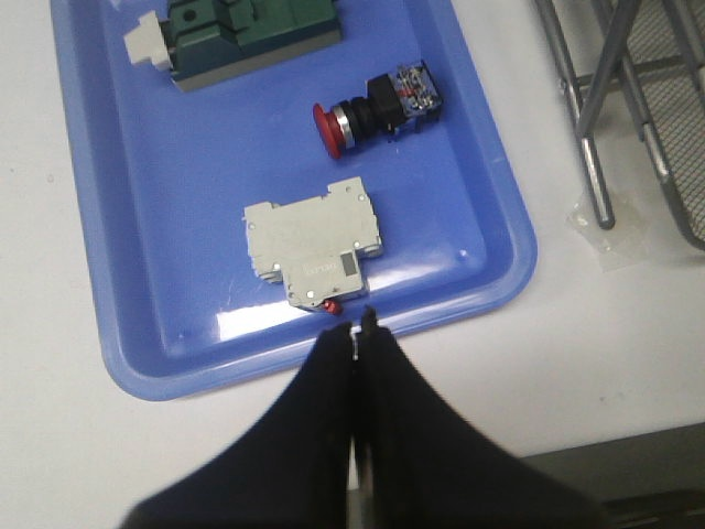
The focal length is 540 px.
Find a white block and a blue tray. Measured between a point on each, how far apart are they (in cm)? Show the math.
White block: pixel (314, 246), depth ≈ 31.6 cm
Blue tray: pixel (484, 177), depth ≈ 33.0 cm
Difference across the image ≈ 11.1 cm
Depth difference = 33.0 - 31.6 = 1.4 cm
Distance = sqrt(difference across the image^2 + depth difference^2) = sqrt(11.1^2 + 1.4^2) = 11.2 cm
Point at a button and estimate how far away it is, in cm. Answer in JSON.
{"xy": [373, 108], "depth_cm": 33.5}
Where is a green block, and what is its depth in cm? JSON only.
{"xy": [248, 33], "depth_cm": 35.1}
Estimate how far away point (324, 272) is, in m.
0.312
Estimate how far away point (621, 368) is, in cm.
31.7
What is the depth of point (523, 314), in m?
0.330
